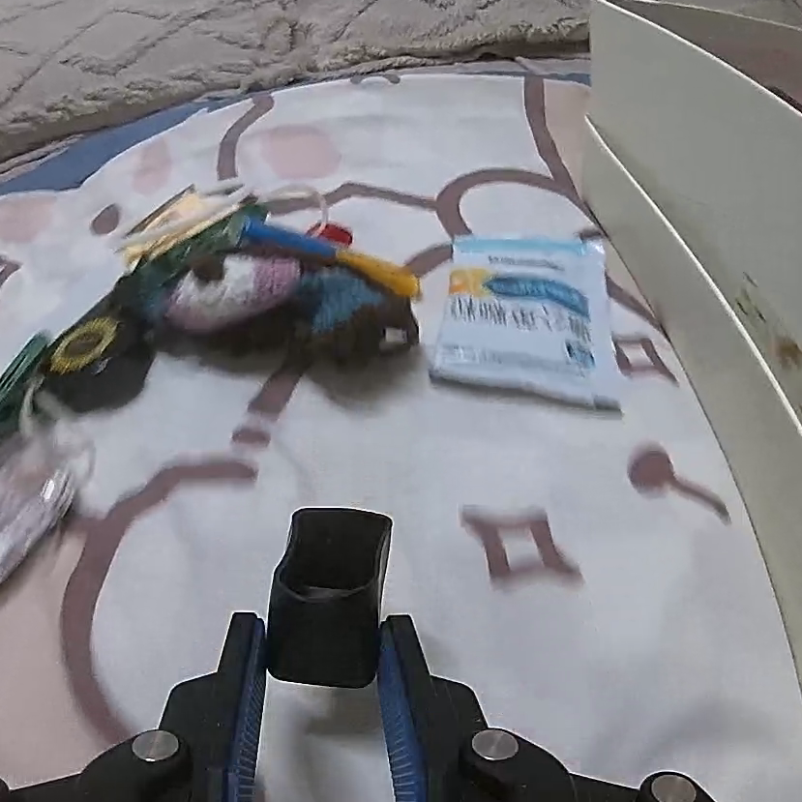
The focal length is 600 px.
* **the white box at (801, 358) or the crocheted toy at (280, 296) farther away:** The crocheted toy
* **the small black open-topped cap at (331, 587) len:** 0.036 m
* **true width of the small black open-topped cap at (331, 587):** 0.021 m
